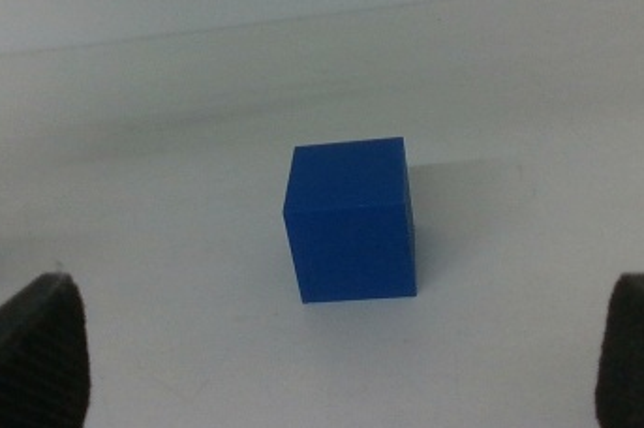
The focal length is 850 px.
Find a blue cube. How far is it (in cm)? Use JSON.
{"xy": [352, 220], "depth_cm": 33.4}
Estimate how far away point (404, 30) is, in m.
0.60
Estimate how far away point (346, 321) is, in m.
0.36
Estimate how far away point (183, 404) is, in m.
0.34
